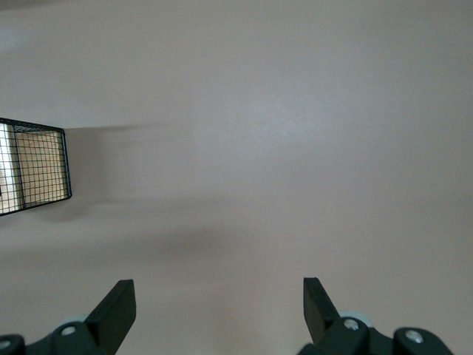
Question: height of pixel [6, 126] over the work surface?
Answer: Approximately 16.2 cm.

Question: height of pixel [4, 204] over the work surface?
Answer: Approximately 16.5 cm.

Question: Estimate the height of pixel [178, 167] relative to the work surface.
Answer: Approximately 0.0 cm.

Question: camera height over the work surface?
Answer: Approximately 64.5 cm.

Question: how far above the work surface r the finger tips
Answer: Approximately 48.8 cm.

